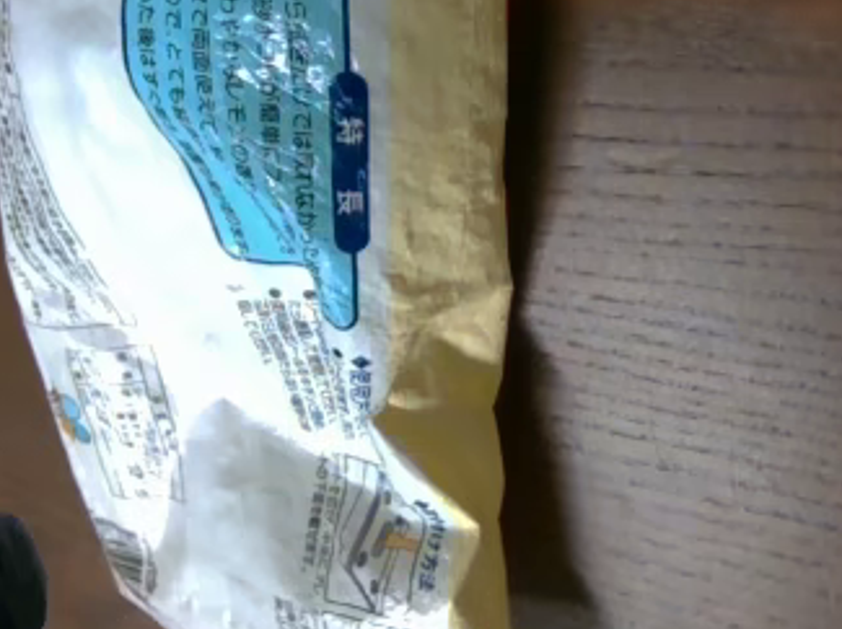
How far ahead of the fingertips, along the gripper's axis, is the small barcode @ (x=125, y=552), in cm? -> 8.5cm
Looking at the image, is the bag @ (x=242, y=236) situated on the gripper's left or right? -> Left
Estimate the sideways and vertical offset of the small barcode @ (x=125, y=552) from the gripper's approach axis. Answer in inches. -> Left: 3.1in; down: 3.2in
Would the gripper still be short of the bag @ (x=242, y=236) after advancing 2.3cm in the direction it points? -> Yep
